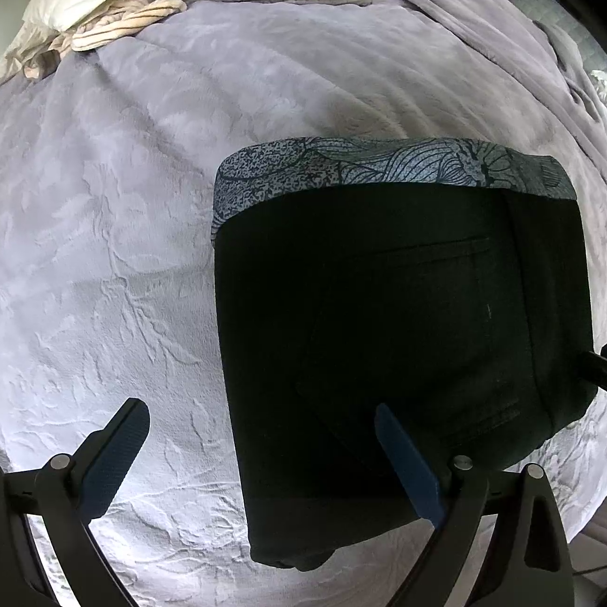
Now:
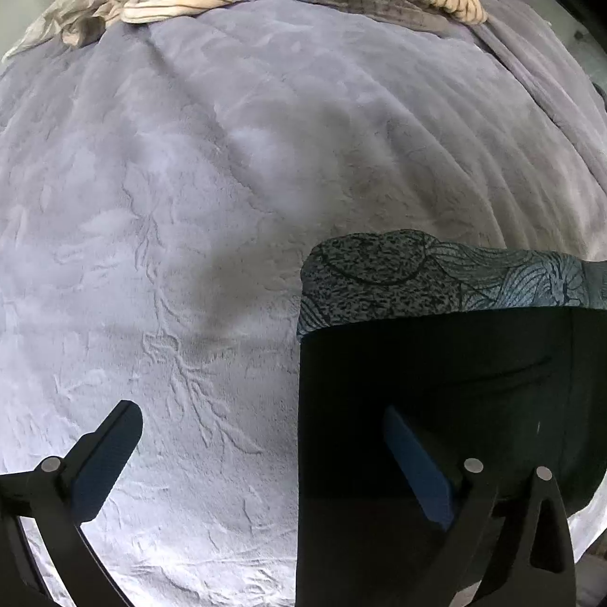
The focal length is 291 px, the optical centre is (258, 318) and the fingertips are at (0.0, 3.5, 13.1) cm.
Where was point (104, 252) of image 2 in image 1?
[71, 228]
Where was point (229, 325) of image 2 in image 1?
[164, 260]
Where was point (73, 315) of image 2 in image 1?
[50, 281]
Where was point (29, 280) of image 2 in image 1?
[16, 265]
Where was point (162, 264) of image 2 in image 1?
[112, 227]
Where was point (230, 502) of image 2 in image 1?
[179, 418]
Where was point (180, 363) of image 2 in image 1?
[128, 295]
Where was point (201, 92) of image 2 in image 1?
[136, 96]
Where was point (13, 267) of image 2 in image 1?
[4, 260]
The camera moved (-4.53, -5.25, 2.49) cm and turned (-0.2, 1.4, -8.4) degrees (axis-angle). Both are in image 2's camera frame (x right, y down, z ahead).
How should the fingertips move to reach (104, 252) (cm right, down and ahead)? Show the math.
In image 1: (71, 228)
Lens distortion: too large to triangulate
Estimated depth ≈ 15.7 cm
Right of the camera ≈ -9.4 cm
Down from the camera ≈ -4.0 cm
From the fingertips = (right, down, depth) - fingertips = (-9.4, -4.0, 15.7) - (0.0, 3.5, 13.1) = (-9.4, -7.5, 2.6) cm
Would the fingertips close on that exact spot? no
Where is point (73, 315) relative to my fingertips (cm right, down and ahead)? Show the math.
In image 1: (50, 281)
Lens distortion: too large to triangulate
Estimated depth ≈ 15.3 cm
Right of the camera ≈ -11.4 cm
Down from the camera ≈ -0.2 cm
From the fingertips = (right, down, depth) - fingertips = (-11.4, -0.2, 15.3) - (0.0, 3.5, 13.1) = (-11.4, -3.7, 2.2) cm
Would the fingertips close on that exact spot? no
